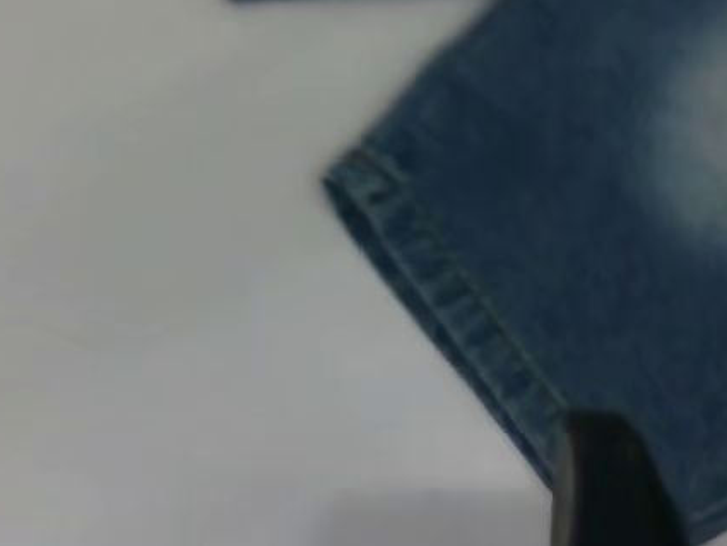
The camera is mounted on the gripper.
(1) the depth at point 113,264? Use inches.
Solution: 15.4 inches
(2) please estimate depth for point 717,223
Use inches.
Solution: 14.5 inches
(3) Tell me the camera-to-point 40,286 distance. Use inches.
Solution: 15.4 inches
